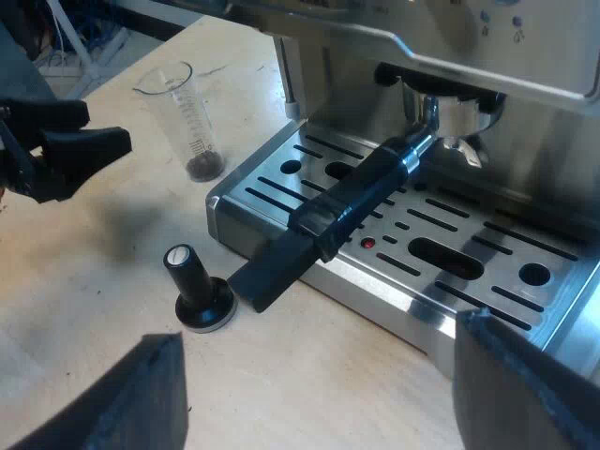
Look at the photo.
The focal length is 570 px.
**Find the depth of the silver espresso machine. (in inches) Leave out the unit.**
12

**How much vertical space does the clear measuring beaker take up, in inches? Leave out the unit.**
4

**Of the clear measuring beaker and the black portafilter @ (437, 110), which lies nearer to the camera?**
black portafilter

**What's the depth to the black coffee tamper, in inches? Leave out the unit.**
18

